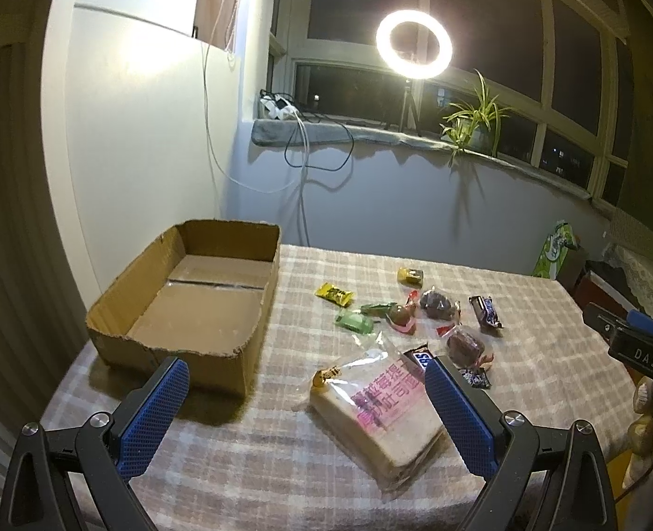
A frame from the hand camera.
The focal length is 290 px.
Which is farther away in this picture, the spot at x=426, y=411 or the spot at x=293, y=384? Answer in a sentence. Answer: The spot at x=293, y=384 is farther.
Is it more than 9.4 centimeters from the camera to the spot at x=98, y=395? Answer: yes
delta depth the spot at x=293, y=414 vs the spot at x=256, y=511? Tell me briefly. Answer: Roughly 8.0 centimeters.
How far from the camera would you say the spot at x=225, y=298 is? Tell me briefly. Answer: Maybe 34.6 centimeters.
